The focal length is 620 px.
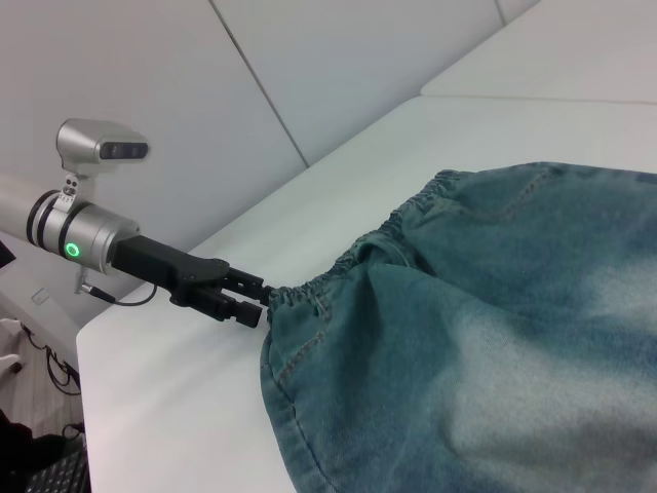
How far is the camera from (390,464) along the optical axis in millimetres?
365

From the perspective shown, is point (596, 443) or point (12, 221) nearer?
point (596, 443)

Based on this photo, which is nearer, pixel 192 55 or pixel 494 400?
pixel 494 400

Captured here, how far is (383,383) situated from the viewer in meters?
0.43

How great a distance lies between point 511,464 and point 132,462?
33.0 centimetres

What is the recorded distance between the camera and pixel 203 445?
48.4 cm

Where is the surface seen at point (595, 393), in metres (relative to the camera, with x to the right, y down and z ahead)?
(0.136, 0.076, 0.327)

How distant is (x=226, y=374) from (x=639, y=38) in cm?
56.8

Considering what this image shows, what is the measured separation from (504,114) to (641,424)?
1.546 ft

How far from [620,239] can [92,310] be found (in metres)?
0.70

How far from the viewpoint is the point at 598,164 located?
0.52 metres

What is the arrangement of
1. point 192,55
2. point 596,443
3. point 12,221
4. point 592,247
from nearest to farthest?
point 596,443 < point 592,247 < point 12,221 < point 192,55

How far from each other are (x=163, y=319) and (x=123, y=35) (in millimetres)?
339

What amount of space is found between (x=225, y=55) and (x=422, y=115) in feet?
0.89

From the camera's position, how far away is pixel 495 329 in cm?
38.5

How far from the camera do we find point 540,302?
40.7cm

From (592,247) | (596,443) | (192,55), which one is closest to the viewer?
(596,443)

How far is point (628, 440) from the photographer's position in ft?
0.99

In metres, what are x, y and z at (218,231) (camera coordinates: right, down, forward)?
(-0.167, -0.023, 0.886)

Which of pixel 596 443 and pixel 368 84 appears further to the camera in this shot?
pixel 368 84

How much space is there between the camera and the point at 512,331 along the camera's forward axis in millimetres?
381

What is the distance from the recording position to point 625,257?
0.40 meters

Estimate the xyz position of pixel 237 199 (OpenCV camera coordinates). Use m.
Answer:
(-0.138, -0.068, 0.880)
